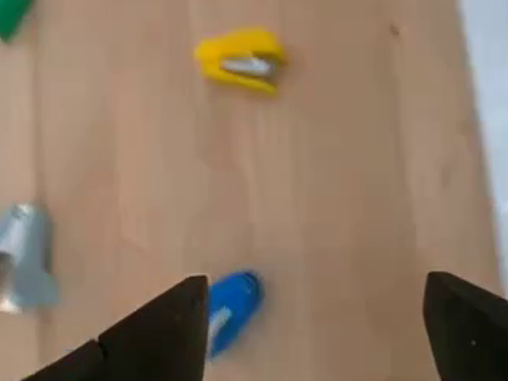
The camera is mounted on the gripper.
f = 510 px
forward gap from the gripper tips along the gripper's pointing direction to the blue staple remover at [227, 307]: 4 in
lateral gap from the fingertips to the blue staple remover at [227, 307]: left: 1 in
